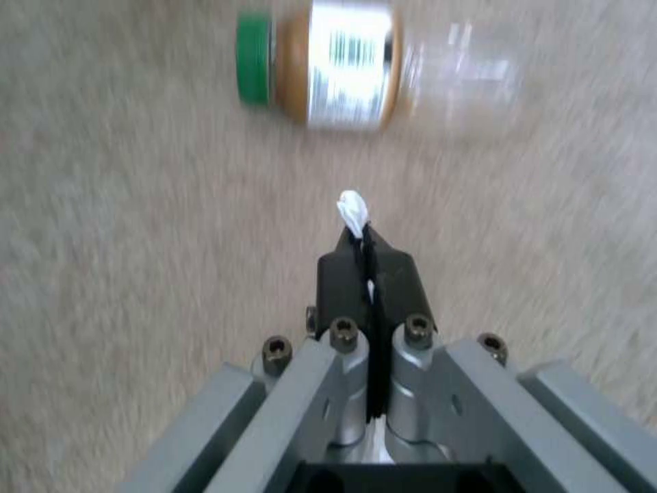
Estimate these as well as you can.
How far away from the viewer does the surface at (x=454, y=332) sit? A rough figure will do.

21 centimeters

